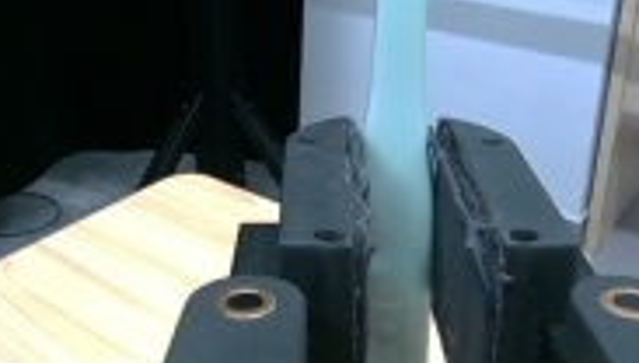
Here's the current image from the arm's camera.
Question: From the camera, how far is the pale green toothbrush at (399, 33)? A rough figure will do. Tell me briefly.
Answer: It's 101 mm away.

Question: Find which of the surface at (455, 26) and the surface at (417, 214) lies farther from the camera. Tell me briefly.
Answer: The surface at (455, 26) is further.

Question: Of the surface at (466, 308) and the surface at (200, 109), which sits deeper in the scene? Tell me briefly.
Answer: The surface at (200, 109), by depth.

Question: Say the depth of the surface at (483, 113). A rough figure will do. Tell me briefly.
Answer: Its depth is about 1621 mm.

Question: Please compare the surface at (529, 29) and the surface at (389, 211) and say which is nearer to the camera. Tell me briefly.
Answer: The surface at (389, 211) is closest.

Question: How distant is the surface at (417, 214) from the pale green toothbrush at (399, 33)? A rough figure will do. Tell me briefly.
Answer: Approximately 24 mm.

